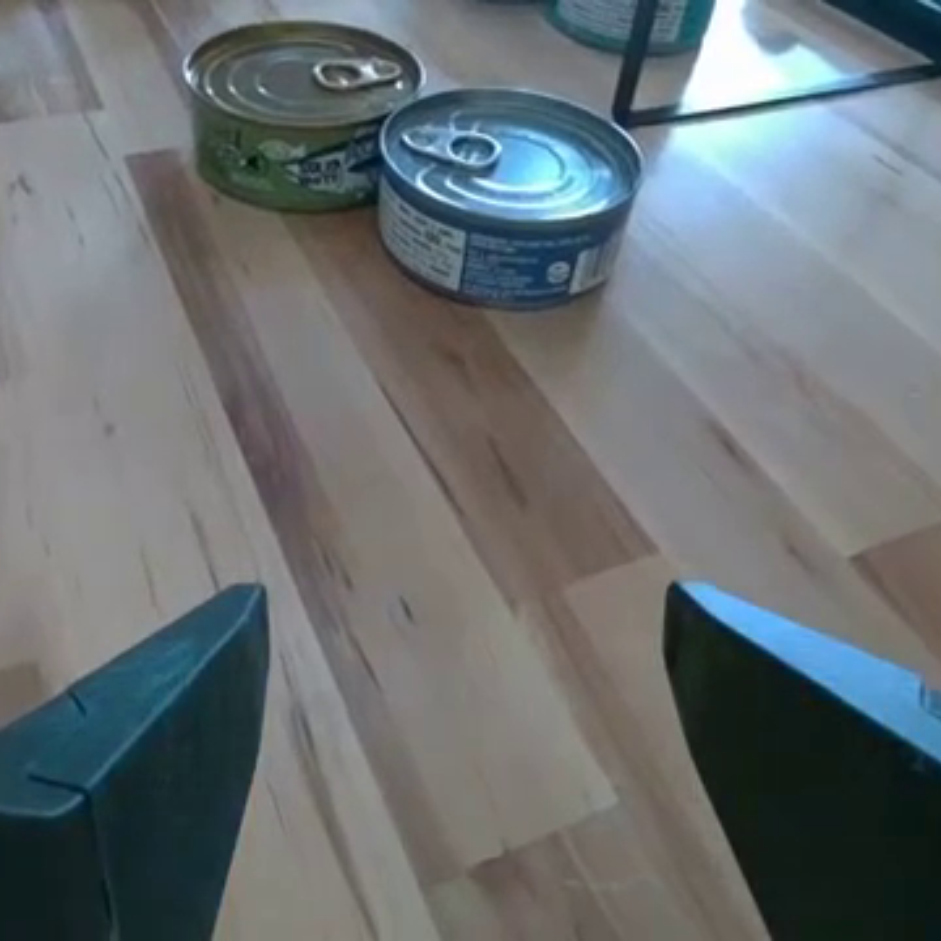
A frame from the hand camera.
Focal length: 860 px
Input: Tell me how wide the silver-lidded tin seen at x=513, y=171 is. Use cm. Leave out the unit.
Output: 7.7
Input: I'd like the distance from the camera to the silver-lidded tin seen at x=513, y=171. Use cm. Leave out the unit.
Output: 27.2
